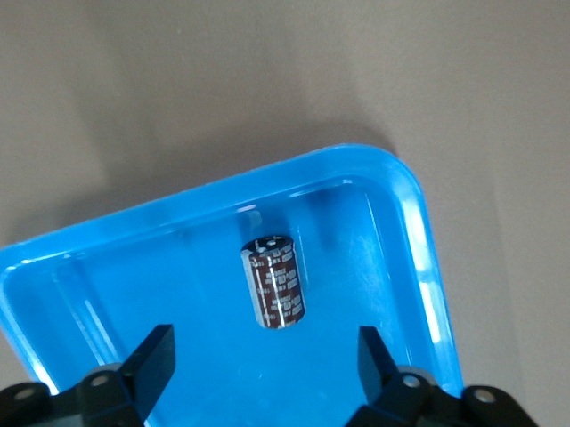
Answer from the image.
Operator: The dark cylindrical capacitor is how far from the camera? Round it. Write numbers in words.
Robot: seven inches
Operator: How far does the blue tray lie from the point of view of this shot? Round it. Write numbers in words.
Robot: nine inches
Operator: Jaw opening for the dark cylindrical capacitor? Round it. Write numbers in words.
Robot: one inch
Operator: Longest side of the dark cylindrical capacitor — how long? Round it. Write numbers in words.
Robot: two inches
